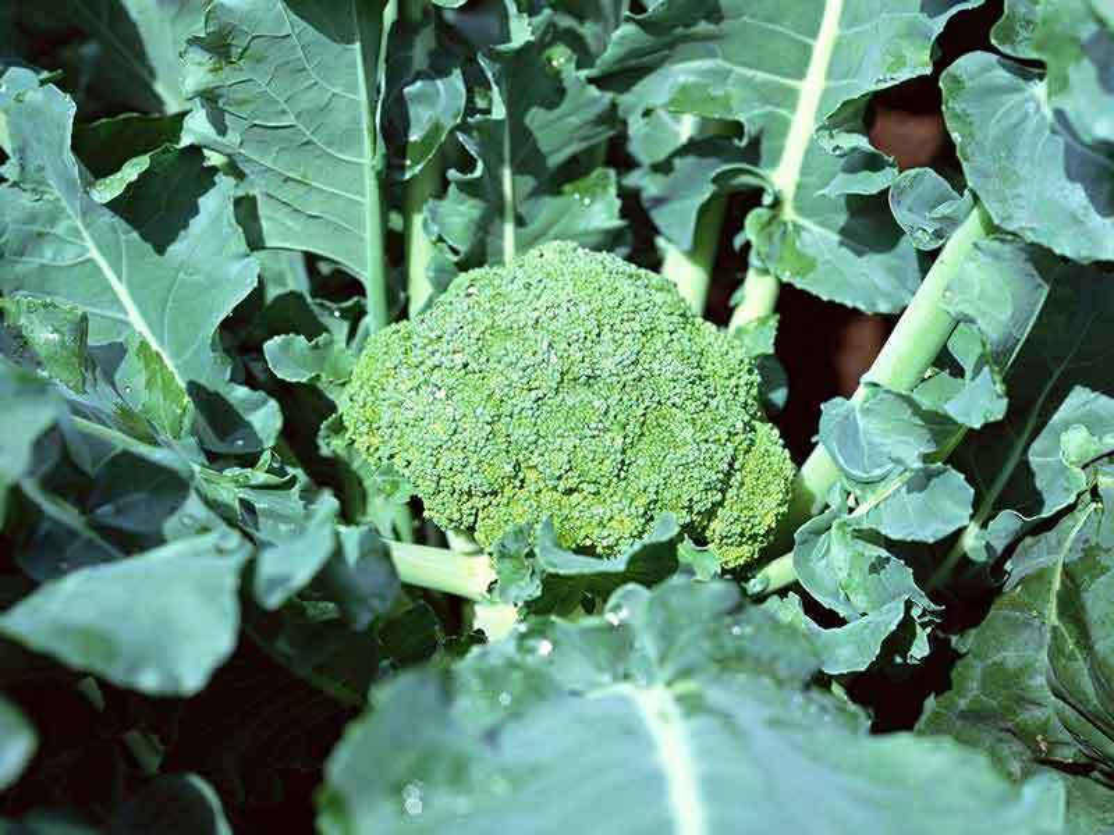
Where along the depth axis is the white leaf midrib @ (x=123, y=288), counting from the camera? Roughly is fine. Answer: 62 centimetres
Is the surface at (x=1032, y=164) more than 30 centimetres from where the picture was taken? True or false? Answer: True
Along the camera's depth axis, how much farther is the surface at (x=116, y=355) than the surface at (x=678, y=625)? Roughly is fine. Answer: 12 centimetres
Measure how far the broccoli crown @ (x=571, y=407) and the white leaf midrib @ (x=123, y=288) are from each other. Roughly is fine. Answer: 16 centimetres
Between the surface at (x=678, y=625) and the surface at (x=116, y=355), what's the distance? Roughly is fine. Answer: 24 centimetres
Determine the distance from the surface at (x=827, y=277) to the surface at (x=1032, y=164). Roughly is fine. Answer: 13 centimetres
